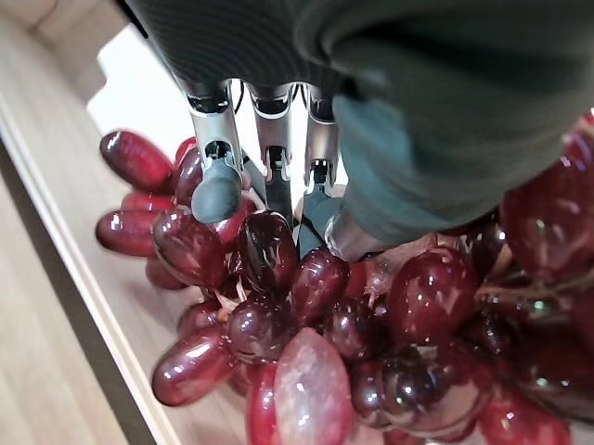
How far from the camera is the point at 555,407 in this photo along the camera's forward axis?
0.08 m

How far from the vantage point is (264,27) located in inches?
2.41

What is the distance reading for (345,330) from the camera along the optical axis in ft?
0.34

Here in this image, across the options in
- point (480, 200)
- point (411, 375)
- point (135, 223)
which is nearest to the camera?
point (480, 200)

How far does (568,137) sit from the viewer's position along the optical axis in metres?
0.07

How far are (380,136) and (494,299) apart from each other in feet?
0.23

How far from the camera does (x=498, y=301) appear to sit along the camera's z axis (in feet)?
0.30

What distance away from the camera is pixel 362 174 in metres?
0.07

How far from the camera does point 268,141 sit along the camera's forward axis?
0.14 meters

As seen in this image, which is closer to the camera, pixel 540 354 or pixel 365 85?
pixel 365 85

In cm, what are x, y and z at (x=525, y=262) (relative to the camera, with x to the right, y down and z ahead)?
(6.4, 0.6, 8.4)

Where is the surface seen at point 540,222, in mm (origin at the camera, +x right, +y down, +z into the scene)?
(63, -5, 77)

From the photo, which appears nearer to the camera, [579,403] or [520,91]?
[520,91]

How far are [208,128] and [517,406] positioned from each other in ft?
0.45

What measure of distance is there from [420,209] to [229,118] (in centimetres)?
8.0

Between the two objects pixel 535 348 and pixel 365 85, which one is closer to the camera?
pixel 365 85

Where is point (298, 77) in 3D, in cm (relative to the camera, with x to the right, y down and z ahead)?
(-0.1, -4.2, 7.5)

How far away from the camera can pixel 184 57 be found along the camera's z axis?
7.6 cm

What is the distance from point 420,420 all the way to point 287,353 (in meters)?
0.05

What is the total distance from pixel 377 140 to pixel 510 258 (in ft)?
0.20

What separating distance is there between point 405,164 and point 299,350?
0.241 ft

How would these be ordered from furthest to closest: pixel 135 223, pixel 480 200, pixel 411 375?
pixel 135 223, pixel 411 375, pixel 480 200

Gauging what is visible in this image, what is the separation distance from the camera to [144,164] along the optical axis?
0.466 feet
